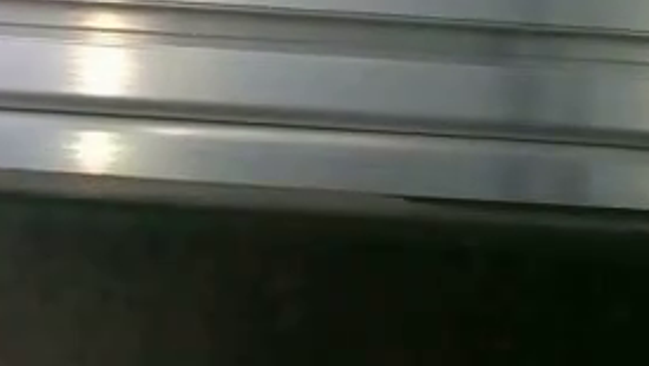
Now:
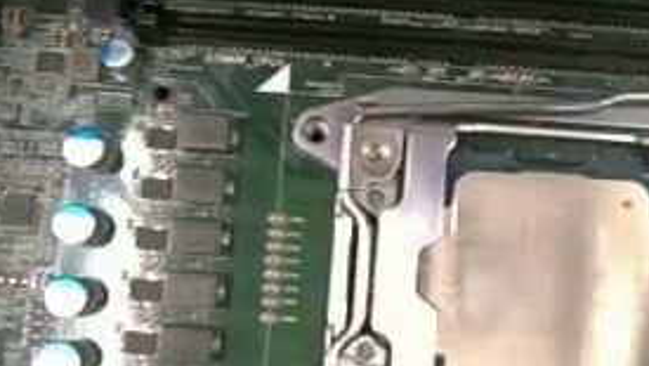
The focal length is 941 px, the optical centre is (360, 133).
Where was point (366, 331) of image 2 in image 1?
out of view
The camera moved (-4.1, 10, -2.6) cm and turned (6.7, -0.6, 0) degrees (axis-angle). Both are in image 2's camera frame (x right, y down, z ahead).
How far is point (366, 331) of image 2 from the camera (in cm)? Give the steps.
Match in image 1: out of view, so can't triangulate
Depth by eye ~ 18.1 cm
